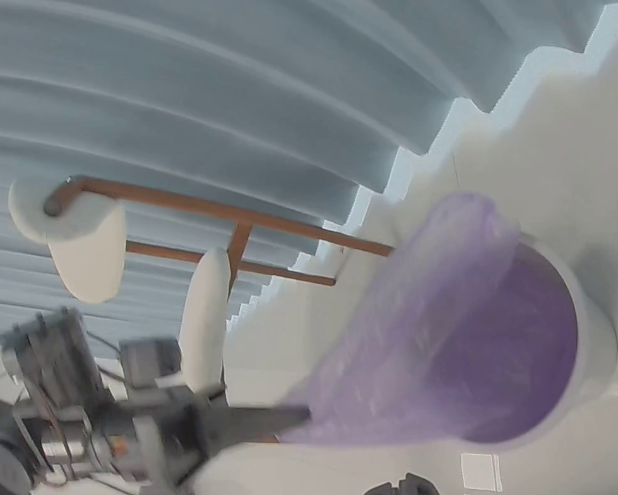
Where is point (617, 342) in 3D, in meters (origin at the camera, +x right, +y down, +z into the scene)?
(0.410, 0.111, 0.299)

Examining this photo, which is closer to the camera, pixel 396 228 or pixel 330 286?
pixel 396 228

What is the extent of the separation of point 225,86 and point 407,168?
1.576 feet

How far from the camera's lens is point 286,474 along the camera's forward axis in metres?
1.090

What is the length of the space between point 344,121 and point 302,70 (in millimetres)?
213

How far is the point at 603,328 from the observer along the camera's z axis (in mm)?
262

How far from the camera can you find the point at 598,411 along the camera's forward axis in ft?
0.953

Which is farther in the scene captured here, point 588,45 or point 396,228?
point 396,228

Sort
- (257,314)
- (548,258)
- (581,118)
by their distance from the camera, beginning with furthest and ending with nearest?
(257,314) → (581,118) → (548,258)

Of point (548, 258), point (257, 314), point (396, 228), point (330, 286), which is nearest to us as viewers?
point (548, 258)

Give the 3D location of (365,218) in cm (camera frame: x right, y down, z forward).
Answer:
(16.4, -8.7, 97.6)

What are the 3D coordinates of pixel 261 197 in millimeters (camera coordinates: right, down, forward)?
(-130, -137, 933)

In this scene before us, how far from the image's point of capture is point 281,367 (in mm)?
1294

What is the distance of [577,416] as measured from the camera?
0.315 meters

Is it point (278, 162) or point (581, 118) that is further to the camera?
point (278, 162)

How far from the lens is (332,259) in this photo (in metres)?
1.096

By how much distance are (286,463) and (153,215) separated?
0.966m

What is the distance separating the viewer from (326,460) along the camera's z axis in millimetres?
864

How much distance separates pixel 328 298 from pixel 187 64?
740mm

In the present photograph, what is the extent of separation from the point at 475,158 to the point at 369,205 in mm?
379

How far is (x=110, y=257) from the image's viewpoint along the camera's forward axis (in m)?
0.686

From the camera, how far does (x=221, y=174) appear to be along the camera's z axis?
2.845 feet

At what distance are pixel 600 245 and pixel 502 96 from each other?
0.416 m
